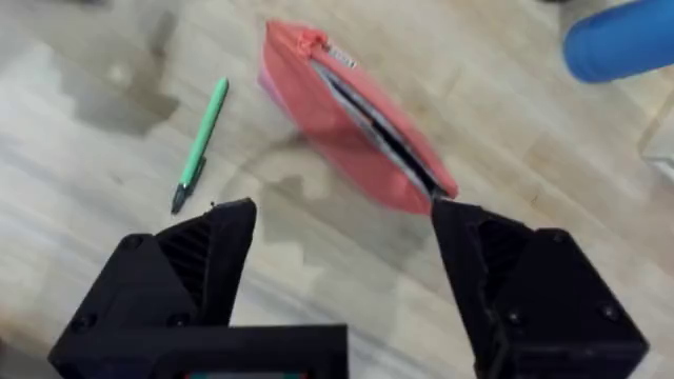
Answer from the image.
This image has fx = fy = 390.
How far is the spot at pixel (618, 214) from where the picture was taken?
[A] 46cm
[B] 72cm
[A]
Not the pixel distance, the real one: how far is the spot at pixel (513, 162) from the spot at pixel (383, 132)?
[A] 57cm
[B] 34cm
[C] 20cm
[C]
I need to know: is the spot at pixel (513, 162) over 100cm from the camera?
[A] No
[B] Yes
[A]
